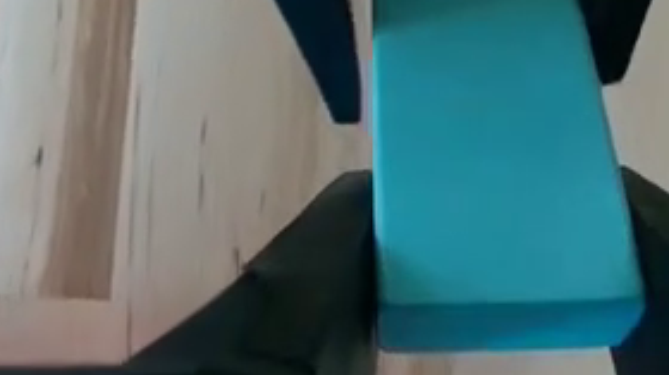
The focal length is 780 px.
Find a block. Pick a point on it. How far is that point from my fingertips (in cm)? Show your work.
Where the fingertips would meet: at (489, 212), depth ≈ 11.0 cm
Block: at (510, 263), depth ≈ 7.8 cm
Ahead = object depth − fingertip depth = 7.8 − 11.0 = -3.2 cm
Right of the fingertips ≈ -0.1 cm
Down from the fingertips ≈ 0.0 cm
Total distance = √(ahead² + right² + down²) = √((-3.2)² + (-0.1)² + 0.0²) = 3.2 cm
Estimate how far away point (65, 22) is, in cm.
23.6
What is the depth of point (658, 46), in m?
0.233
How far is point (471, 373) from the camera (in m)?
0.219
